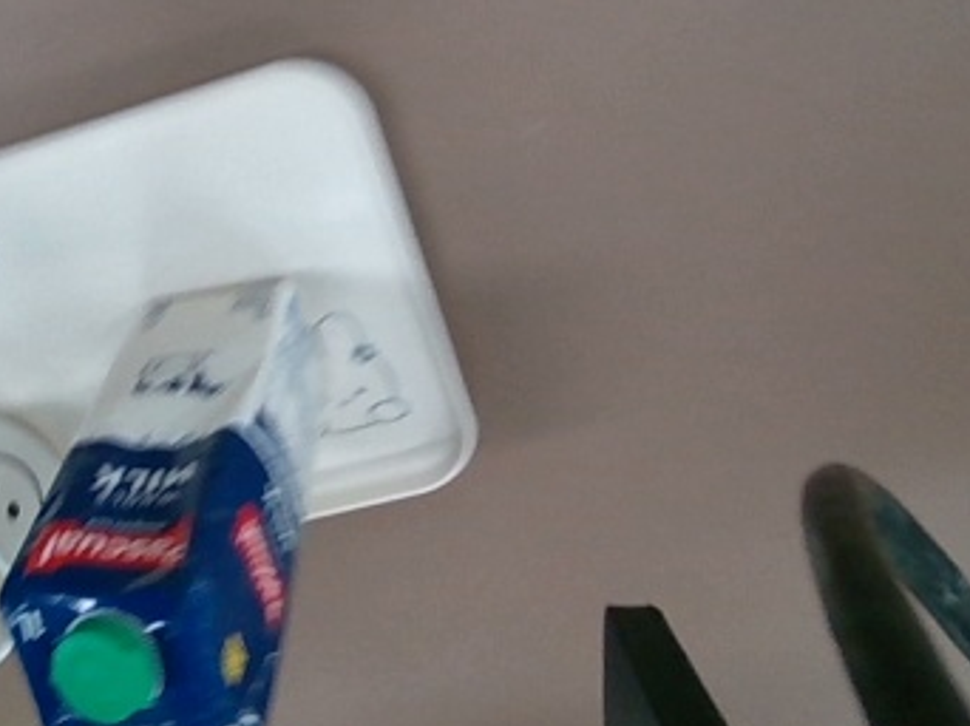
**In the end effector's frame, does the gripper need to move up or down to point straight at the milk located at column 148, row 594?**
down

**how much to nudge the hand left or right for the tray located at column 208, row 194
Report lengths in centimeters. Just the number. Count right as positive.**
-5.1

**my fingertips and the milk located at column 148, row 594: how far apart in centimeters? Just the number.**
19.3

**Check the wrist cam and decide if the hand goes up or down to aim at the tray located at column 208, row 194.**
up

